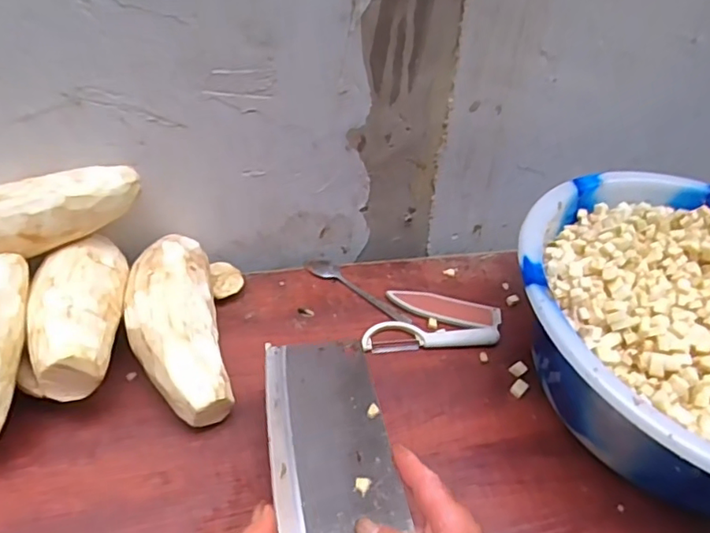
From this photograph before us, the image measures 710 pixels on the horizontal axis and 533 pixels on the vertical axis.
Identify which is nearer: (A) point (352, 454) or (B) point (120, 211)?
(A) point (352, 454)

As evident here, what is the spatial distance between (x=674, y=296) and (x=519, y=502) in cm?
22.1

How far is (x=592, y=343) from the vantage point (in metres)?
0.443

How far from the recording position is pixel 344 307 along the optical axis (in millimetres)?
586

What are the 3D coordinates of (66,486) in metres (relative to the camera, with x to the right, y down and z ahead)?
(-0.215, 0.164, 0.422)

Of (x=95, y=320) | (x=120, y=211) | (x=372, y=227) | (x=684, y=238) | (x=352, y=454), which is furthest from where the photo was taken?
(x=372, y=227)

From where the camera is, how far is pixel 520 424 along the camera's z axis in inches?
20.11

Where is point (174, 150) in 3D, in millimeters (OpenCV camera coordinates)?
(-167, -107, 524)

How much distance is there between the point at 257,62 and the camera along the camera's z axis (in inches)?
19.53

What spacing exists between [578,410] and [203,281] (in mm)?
341

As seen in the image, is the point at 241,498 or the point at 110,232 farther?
the point at 110,232

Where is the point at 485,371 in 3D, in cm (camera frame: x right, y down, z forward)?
(12.6, 10.2, 54.9)

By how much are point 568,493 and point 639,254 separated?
220 millimetres

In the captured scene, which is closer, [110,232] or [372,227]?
[110,232]

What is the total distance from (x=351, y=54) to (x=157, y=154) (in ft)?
0.656

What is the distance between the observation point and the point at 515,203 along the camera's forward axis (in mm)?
700

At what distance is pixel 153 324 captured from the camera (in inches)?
17.91

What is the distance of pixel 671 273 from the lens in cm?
52.8

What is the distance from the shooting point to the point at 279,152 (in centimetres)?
56.1

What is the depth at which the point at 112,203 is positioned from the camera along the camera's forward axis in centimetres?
48.5

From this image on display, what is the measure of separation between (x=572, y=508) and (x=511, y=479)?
5.1 centimetres

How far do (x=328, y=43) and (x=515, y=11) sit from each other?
19.0cm

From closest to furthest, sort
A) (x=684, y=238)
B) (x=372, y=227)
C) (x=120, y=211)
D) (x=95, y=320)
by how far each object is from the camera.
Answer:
1. (x=95, y=320)
2. (x=120, y=211)
3. (x=684, y=238)
4. (x=372, y=227)
